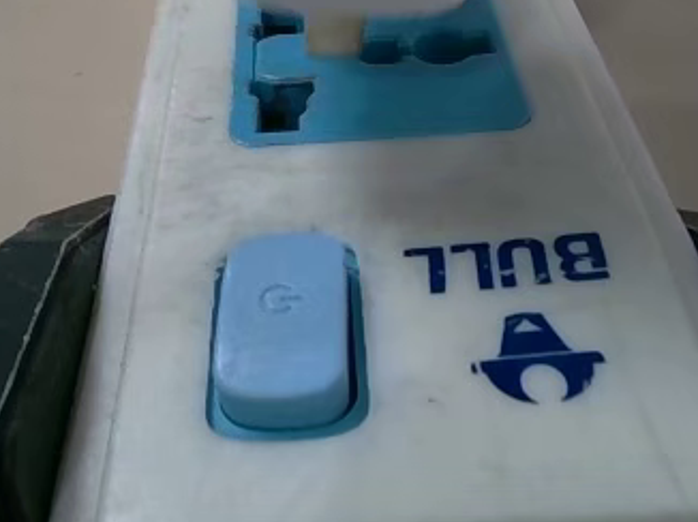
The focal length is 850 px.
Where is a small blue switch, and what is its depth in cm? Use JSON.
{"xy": [279, 354], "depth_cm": 6.4}
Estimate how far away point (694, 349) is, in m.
0.065
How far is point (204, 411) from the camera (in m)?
0.064
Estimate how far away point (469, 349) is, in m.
0.066
